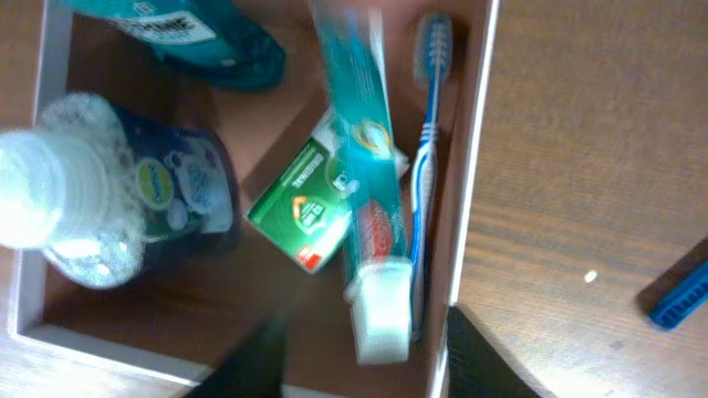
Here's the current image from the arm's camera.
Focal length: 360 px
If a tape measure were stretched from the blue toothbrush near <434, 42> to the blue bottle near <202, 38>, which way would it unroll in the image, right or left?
left
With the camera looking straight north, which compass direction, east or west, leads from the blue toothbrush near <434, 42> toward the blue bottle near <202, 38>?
west
